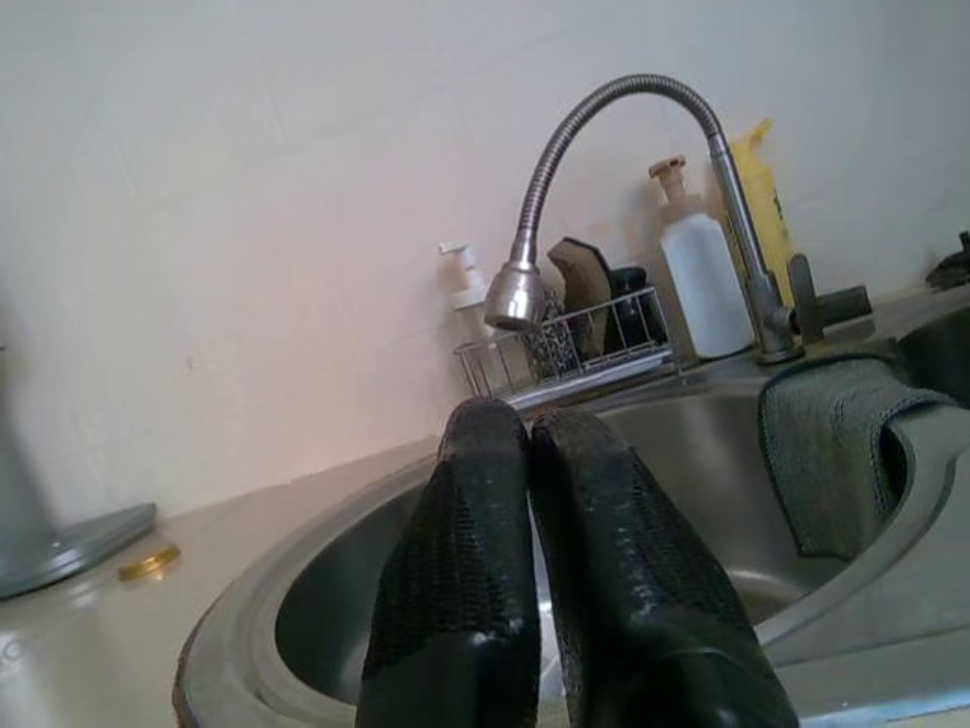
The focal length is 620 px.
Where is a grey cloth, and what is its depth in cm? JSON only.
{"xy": [826, 410], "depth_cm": 38.4}
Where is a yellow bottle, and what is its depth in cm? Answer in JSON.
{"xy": [755, 173], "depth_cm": 57.7}
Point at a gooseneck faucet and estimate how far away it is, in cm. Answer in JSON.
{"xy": [513, 302], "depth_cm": 40.1}
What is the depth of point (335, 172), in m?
0.668
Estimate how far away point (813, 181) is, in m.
0.601
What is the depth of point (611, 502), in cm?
6.6
